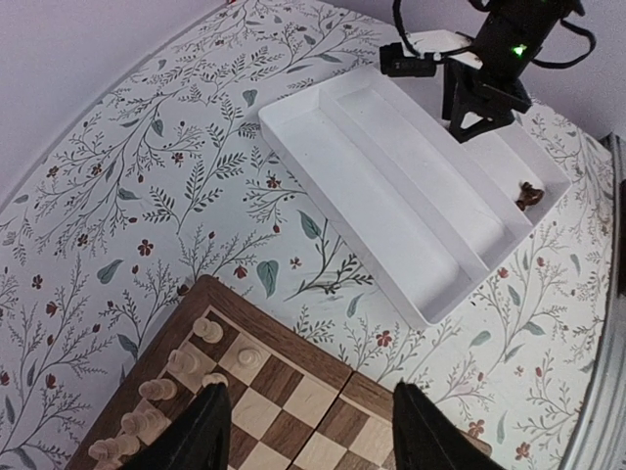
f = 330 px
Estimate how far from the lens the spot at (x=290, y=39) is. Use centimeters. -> Maybe 43.8 cm.
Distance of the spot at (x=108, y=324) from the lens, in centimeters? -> Roughly 26.3 cm from the viewpoint.
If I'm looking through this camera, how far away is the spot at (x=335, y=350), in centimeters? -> That's 26.5 cm.
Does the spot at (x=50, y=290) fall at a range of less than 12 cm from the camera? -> no
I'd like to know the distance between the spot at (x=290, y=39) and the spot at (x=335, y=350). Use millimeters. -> I get 421 mm.
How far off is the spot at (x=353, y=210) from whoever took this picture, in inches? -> Looks like 12.5 in.
